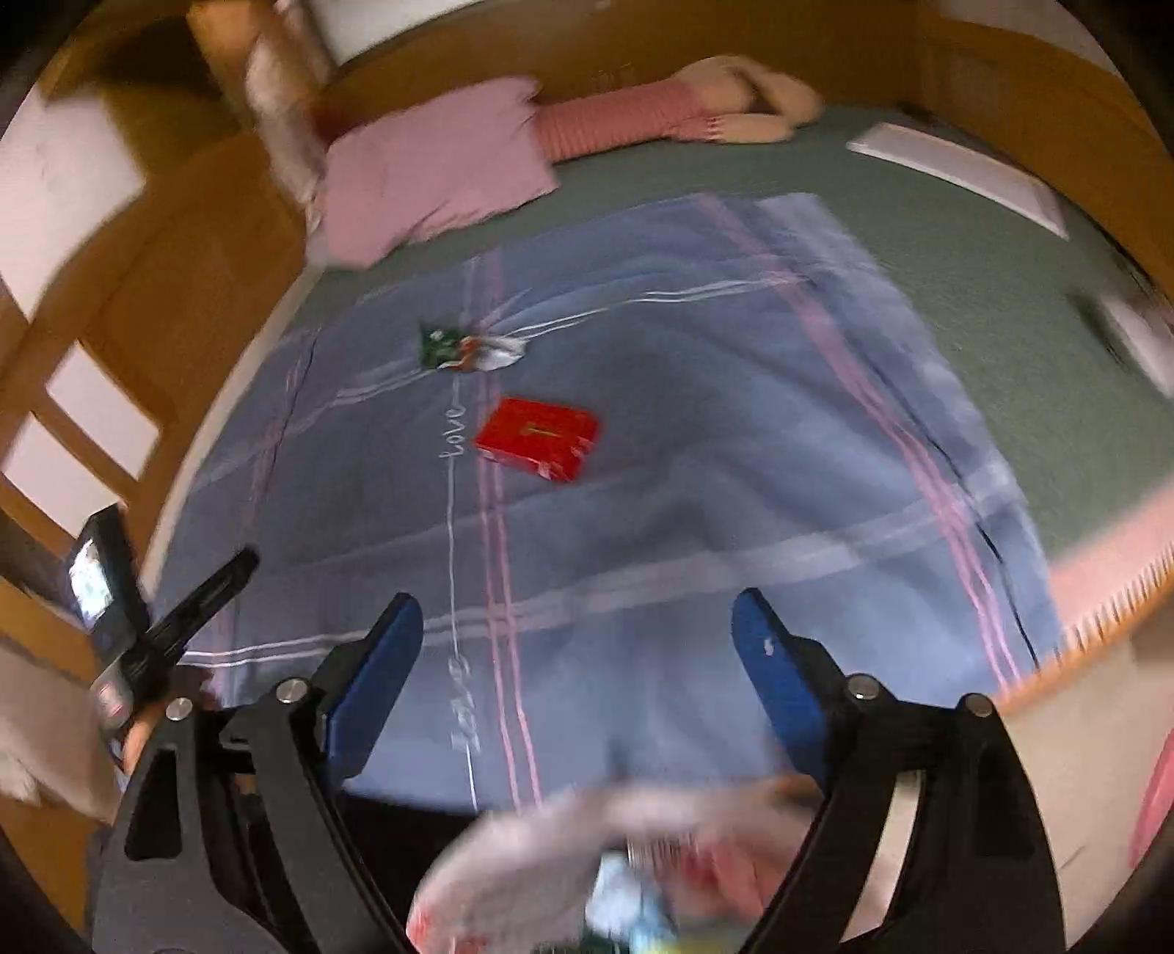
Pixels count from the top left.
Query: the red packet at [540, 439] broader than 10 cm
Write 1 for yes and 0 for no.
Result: 0
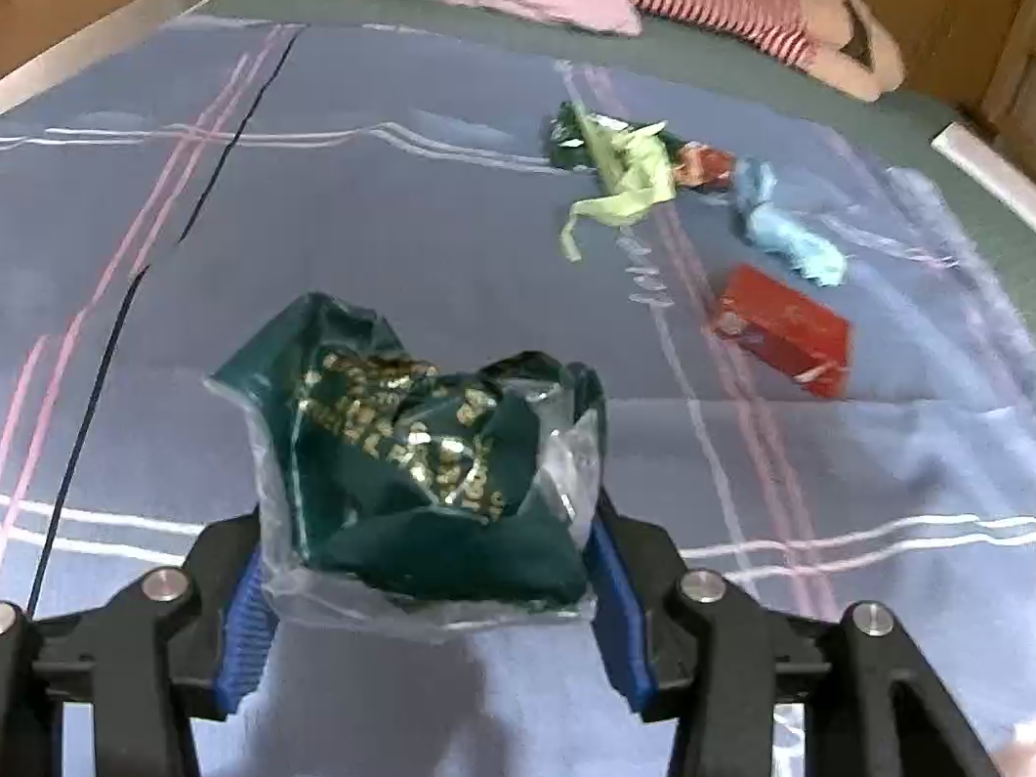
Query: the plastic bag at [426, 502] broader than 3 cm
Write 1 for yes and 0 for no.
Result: 1
